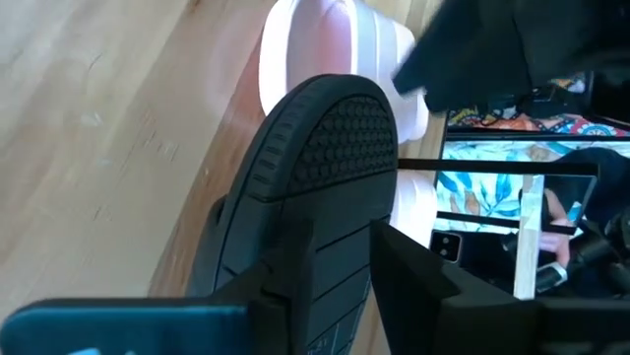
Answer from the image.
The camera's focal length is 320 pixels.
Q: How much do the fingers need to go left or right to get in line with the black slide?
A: left: 10 millimeters
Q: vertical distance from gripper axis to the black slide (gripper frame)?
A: up: 18 millimeters
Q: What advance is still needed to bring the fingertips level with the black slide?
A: about 11 millimeters
